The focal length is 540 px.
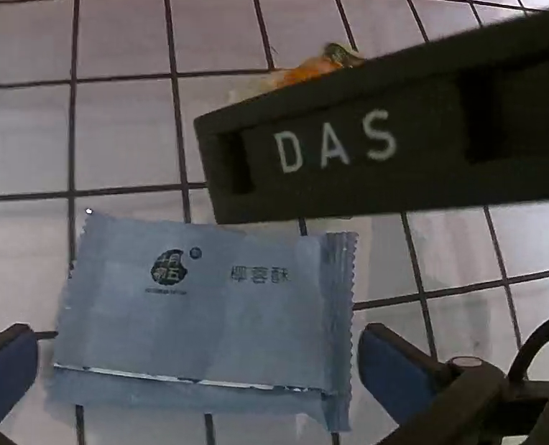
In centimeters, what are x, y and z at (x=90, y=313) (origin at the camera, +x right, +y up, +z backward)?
(-5.5, -2.8, -15.5)

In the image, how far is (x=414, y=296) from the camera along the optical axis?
0.183 meters

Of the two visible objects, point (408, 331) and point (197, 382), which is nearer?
point (197, 382)

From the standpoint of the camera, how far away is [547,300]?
0.194 m

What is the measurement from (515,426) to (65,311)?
0.419 feet

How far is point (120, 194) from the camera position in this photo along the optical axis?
0.175 metres

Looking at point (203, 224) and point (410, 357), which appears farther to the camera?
point (203, 224)

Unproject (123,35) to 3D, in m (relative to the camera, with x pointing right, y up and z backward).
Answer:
(-0.059, 0.075, -0.200)

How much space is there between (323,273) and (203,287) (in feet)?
0.122

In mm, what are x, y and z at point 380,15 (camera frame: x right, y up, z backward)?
(51, 94, -232)

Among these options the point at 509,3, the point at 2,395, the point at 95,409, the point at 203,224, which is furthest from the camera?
the point at 509,3

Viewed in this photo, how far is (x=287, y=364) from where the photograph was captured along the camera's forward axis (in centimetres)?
15.7

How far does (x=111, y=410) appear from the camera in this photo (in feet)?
0.490

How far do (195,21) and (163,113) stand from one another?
1.88 inches

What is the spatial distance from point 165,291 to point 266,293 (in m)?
0.031

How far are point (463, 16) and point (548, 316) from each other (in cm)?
14.9

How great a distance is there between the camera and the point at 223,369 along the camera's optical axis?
15.5 cm

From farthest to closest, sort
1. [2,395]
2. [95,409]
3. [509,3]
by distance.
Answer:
1. [509,3]
2. [95,409]
3. [2,395]

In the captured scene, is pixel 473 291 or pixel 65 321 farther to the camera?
pixel 473 291

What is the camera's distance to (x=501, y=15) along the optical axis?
0.253 metres

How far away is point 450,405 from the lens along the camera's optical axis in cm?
8.3

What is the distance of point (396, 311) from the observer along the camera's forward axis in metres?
0.180

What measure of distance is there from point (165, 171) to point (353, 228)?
0.223 feet
